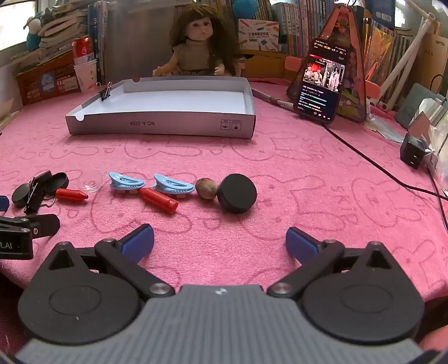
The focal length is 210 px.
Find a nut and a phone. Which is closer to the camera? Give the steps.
Nut: at (206, 188), depth ~ 18.2 cm
Phone: at (321, 81), depth ~ 32.3 cm
Comparison: 18.2 < 32.3
Answer: nut
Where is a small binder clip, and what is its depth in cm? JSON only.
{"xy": [105, 92], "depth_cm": 37.0}
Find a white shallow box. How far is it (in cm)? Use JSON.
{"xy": [159, 126], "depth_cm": 27.0}
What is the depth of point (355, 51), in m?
0.29
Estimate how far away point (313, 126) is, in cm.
33.1
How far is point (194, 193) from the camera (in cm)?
19.5
